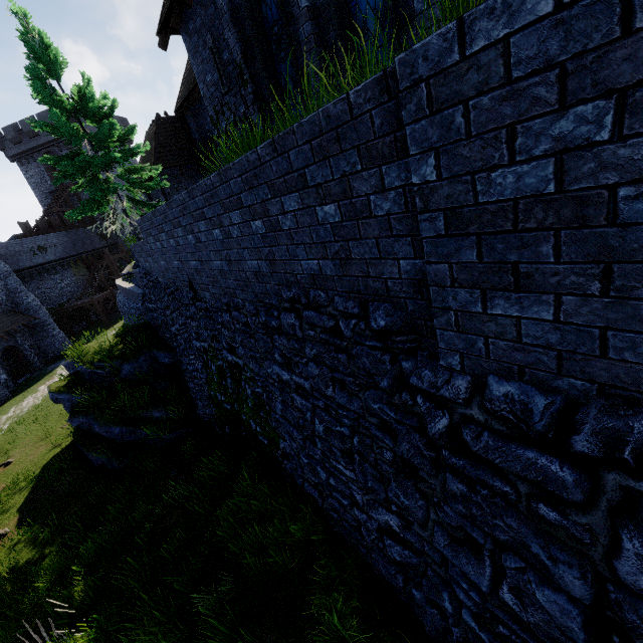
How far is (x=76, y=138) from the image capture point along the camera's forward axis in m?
13.0

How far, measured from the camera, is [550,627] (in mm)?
2516

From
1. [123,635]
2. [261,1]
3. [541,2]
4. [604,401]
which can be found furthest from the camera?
[261,1]

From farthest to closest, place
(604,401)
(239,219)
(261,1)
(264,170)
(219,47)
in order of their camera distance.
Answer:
(219,47) > (261,1) > (239,219) > (264,170) > (604,401)

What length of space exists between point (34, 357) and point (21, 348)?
1144mm

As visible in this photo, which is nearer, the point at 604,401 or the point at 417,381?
the point at 604,401

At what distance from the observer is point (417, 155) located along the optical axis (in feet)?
6.98

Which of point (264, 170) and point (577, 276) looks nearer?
point (577, 276)

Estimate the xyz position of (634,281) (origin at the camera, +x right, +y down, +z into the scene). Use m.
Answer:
(1.54, -0.20, 1.58)

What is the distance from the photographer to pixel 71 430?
15.7 meters

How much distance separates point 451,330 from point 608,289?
3.33ft

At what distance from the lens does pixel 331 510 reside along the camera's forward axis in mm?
5152

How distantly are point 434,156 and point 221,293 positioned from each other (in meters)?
5.50

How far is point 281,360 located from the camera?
5266 millimetres

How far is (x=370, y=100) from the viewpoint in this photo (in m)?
2.32

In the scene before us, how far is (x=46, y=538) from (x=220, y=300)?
984cm

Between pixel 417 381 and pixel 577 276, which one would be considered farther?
pixel 417 381

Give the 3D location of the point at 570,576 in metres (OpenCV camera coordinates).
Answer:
(1.71, 1.75, 2.21)

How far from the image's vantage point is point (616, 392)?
1.86 m

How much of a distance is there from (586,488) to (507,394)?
68 cm

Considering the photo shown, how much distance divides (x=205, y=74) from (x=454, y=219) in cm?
1360

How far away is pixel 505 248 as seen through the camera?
1.97m

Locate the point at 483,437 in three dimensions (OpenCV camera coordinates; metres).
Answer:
(1.27, 0.91, 2.51)
